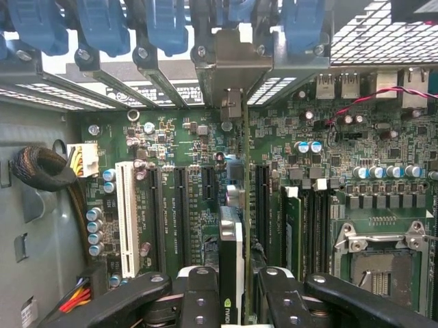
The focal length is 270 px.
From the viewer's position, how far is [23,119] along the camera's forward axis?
152mm

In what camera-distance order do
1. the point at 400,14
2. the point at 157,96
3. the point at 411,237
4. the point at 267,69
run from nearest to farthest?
the point at 400,14 < the point at 267,69 < the point at 157,96 < the point at 411,237

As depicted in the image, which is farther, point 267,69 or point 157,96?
point 157,96

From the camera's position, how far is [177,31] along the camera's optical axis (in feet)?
0.27

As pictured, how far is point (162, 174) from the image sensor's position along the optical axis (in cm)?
20.6

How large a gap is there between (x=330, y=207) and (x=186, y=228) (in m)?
0.11

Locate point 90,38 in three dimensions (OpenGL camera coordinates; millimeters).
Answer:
(-39, 39, -81)

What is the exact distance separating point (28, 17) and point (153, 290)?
0.09 m

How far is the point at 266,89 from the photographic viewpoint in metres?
0.13

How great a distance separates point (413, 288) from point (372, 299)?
0.18 m

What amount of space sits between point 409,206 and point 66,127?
264 mm

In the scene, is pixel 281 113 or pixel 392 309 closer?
pixel 392 309

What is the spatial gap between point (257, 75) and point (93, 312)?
9.7 centimetres

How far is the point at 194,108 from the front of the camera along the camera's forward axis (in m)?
0.20

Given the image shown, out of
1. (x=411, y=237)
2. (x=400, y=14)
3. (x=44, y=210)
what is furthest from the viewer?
(x=411, y=237)

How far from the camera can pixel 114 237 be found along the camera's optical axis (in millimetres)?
210

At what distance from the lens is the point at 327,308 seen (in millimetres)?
92

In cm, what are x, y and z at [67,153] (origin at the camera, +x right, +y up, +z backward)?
(-10.2, 0.9, -18.1)

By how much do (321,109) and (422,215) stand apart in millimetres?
118

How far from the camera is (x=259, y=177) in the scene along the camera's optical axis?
203 millimetres

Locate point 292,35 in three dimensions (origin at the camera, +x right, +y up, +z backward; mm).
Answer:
(23, 41, -83)

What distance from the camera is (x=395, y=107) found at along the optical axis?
18.2cm
